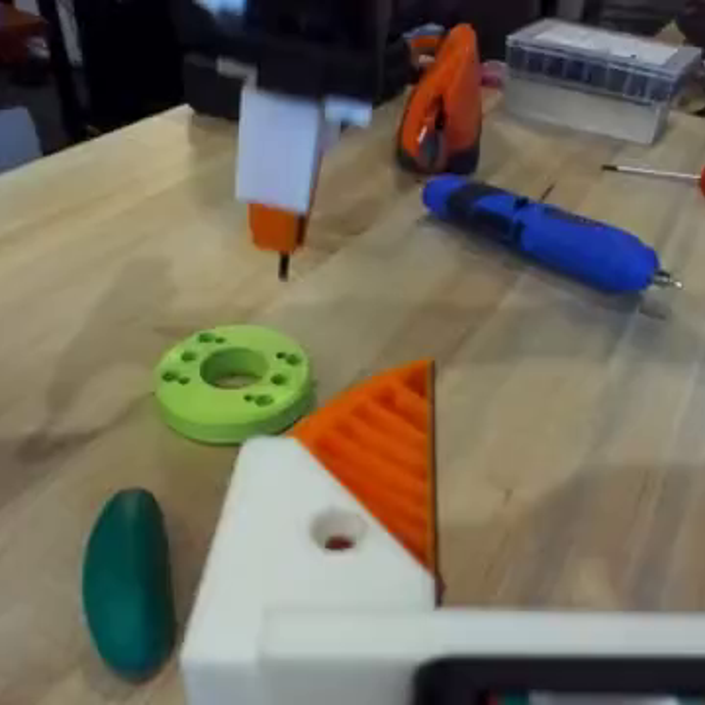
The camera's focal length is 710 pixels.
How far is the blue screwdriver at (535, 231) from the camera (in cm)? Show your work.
Physical size ≈ 22.4 cm
Edges: (423, 189), (680, 286)
Size in pixels = √((680 - 423)² + (286 - 189)²) = 275 px
Distance = focal length × physical size / size in pixels = 710 × 22.4 / 275 = 57.8 cm
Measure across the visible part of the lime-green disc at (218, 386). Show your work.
Physical size ≈ 8.3 cm
Edges: (160, 401), (308, 365)
Size in pixels = √((308 - 160)² + (401 - 365)²) = 152 px
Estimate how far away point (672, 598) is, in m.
0.335
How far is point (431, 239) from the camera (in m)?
0.594
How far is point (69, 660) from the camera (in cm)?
28.9
